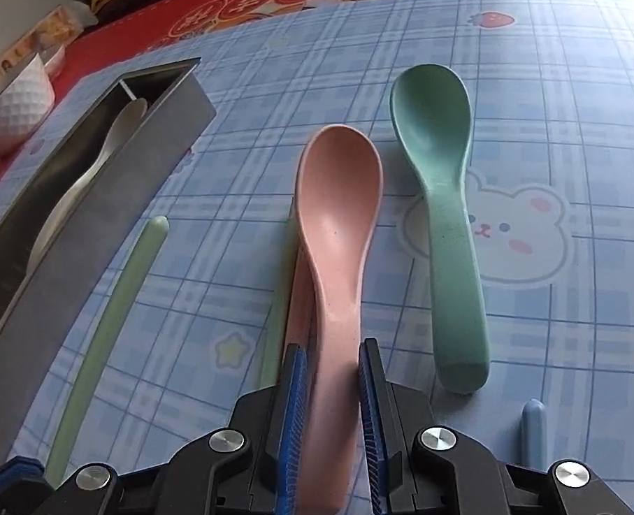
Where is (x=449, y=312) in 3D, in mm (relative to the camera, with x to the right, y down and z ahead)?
(39, 16, 123)

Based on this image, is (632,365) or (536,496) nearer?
(536,496)

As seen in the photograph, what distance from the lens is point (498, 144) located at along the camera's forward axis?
174 mm

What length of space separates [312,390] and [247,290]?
7.3cm

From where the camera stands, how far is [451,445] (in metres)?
0.074

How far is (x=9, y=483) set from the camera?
0.097 m

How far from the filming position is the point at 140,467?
0.146m

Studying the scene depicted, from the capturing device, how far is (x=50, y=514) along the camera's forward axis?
2.15 inches

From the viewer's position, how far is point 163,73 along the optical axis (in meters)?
0.260

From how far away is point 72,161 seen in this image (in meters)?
0.265

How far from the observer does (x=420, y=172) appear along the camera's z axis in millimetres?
160

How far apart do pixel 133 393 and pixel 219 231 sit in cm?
8.5

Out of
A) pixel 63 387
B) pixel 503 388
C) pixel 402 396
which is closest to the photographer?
pixel 402 396

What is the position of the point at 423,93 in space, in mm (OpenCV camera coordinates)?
(49, -75, 184)

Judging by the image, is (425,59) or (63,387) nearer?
(63,387)

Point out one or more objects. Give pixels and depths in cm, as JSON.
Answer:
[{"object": "blue chopstick", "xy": [533, 425], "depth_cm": 10.4}, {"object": "pink spoon", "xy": [336, 240], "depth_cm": 15.2}, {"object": "dark green spoon", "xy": [441, 184], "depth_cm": 15.1}]

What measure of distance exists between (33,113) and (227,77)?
310 millimetres

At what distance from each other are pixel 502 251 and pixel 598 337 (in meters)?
0.047
